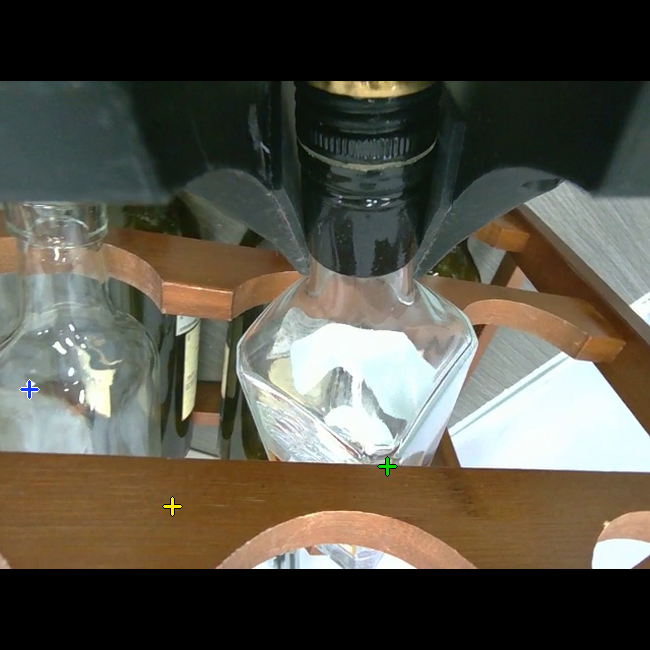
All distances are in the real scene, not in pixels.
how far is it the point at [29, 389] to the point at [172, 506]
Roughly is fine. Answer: 4 inches.
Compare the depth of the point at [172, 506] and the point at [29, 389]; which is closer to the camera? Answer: The point at [172, 506].
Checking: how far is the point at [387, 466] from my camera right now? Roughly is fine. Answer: 5 inches.
